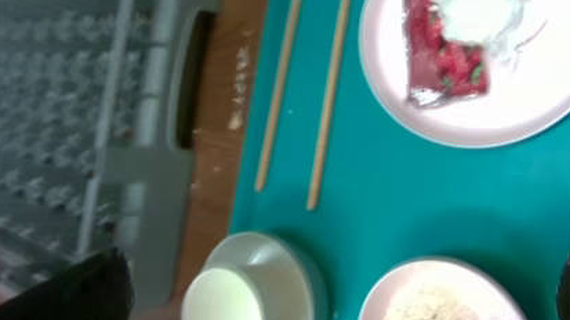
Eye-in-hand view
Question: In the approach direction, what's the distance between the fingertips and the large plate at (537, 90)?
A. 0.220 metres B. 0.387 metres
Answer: A. 0.220 metres

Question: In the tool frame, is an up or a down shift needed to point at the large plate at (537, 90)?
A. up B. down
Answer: B. down

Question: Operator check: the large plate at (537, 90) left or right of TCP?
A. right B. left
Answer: A. right

